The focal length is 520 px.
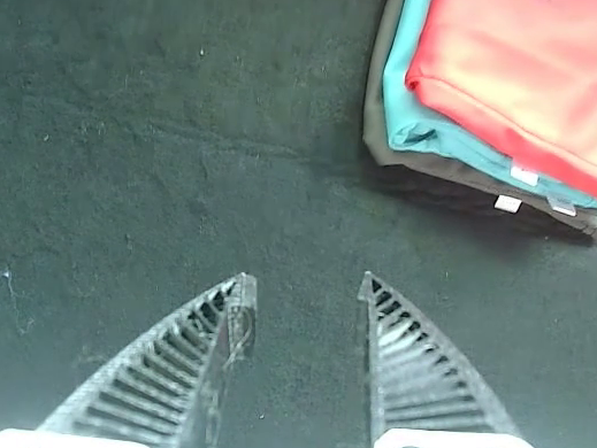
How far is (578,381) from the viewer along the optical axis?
12.71 inches

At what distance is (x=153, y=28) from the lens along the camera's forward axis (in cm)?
31.5

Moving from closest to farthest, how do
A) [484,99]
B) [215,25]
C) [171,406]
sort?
[171,406]
[484,99]
[215,25]

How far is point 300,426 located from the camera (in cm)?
29.8

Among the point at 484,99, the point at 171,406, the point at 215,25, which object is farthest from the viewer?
the point at 215,25

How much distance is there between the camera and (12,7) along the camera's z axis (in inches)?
12.16

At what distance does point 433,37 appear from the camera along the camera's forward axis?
269 millimetres

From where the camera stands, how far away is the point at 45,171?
0.985ft

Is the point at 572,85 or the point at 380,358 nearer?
the point at 380,358

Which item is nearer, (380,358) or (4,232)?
(380,358)

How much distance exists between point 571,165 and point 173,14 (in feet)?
0.791

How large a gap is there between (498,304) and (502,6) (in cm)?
16.9

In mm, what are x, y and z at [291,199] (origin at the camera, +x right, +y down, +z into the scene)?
(-4, -15, 313)

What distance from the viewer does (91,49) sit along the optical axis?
309 mm

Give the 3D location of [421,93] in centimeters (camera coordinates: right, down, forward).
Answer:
(6.0, -6.4, 25.7)

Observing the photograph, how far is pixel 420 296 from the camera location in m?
0.316

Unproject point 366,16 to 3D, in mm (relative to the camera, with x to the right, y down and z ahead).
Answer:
(43, -132, 332)

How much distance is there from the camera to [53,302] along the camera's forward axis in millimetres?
291

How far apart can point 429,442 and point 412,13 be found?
0.915 feet

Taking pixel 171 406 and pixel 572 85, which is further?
pixel 572 85

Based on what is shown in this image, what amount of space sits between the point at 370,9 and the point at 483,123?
0.120 metres

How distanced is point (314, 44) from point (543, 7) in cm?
12.8

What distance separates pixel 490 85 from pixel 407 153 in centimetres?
5.4
